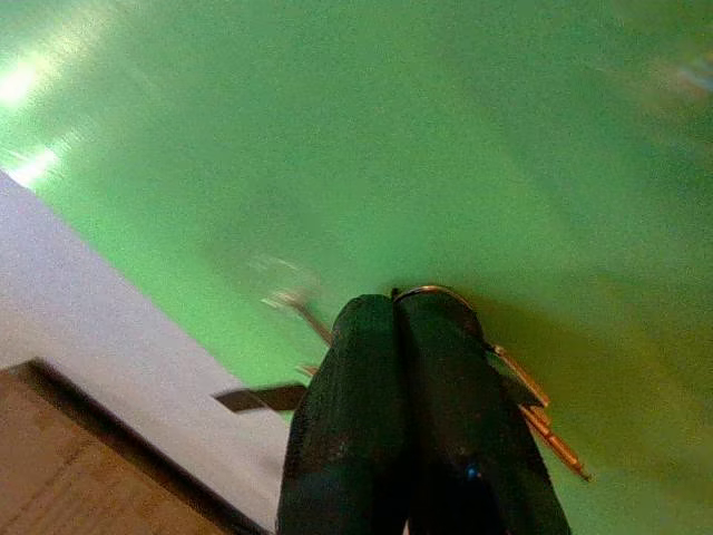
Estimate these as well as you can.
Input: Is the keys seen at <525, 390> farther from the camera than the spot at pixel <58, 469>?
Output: No
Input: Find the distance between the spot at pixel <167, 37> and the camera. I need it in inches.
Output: Around 3.3 inches
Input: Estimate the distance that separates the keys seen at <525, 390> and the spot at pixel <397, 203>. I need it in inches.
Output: Around 2.0 inches
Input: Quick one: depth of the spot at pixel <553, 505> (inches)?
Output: Around 2.4 inches
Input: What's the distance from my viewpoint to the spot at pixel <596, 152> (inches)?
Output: Around 2.7 inches
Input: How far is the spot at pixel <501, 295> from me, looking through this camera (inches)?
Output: Around 3.6 inches
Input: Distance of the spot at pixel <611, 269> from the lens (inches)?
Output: Around 3.1 inches
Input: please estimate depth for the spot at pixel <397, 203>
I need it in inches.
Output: Around 3.5 inches
